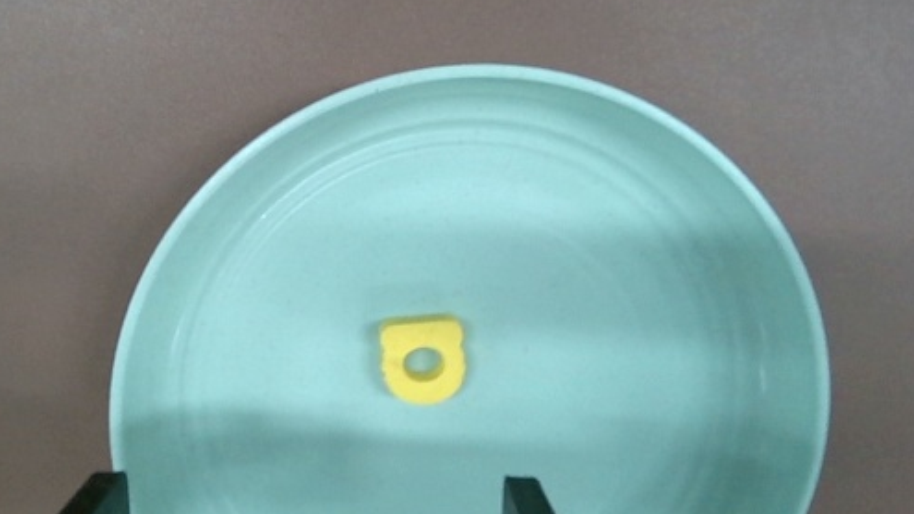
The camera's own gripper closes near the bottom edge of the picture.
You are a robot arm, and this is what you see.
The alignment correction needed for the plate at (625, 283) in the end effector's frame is 87mm right and 41mm up.
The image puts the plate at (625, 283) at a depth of 210mm.
